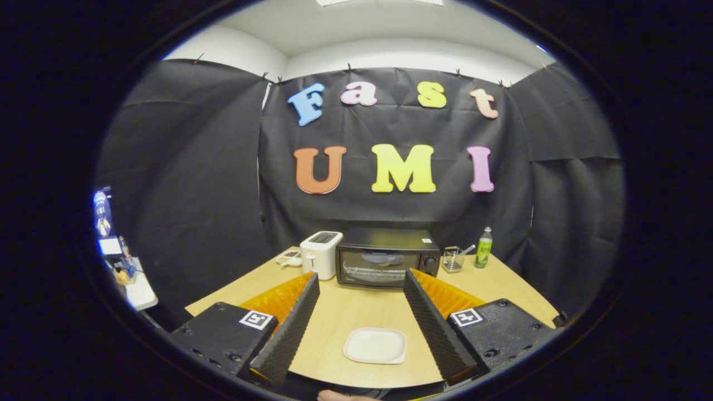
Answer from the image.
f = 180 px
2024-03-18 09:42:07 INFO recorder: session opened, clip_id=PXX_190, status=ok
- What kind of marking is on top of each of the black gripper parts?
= A square black-and-white tag
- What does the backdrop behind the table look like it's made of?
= It looks like black fabric.
- Is the white toaster at (321, 254) in excess of 30cm from the lens? True or false?
= True.
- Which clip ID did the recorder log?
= The recorder logged clip ID PXX_190.
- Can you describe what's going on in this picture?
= A fisheye view looks past two dark gripper jaws at a light wooden table holding a white toaster, a black toaster oven, a green bottle and a white dish. Black cloth hangs behind it, decorated with big colourful letters. Part of another table with things on it shows at the left edge.
- Find the distance between the green bottle at (483, 248) and the camera. (in centimeters) Roughly is fine. Just the number.
= 62
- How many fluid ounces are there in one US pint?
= There are 16 US fluid ounces in one US pint.
